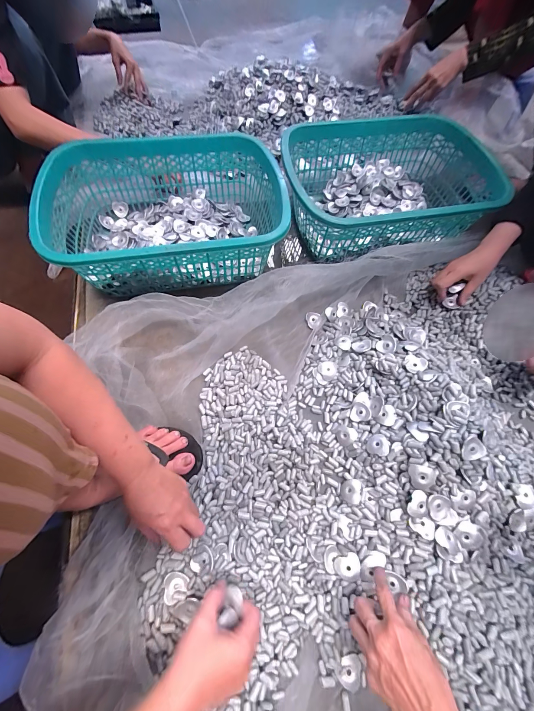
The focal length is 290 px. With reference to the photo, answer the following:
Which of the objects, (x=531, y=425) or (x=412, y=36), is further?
(x=412, y=36)

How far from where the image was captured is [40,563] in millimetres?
511

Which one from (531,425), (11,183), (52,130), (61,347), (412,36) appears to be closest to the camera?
(61,347)

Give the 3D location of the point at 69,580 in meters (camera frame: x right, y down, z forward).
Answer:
(-0.278, 0.318, 0.402)

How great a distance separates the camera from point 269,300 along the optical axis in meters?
0.56

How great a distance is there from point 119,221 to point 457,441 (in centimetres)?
82.9

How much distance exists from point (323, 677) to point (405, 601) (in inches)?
5.80

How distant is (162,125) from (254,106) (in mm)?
304

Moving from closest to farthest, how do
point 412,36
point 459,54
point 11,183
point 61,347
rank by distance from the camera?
point 61,347 < point 459,54 < point 412,36 < point 11,183

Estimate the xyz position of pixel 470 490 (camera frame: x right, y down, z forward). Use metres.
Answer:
(0.295, 0.195, 0.413)

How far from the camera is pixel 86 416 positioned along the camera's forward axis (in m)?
0.33

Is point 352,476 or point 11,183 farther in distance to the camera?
point 11,183

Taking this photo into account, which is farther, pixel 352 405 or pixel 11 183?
pixel 11 183

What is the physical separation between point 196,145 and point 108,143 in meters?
0.18

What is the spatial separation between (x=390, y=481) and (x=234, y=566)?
0.26m

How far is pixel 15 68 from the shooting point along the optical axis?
1.941 ft

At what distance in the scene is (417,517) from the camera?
1.333 ft

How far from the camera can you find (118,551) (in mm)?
384

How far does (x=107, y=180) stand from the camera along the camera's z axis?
64.9 cm

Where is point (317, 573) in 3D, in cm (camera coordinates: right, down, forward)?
(7.4, 32.0, 41.7)

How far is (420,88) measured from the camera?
0.84 meters

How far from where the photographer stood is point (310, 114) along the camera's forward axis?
32.78 inches

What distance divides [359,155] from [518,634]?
41.00 inches
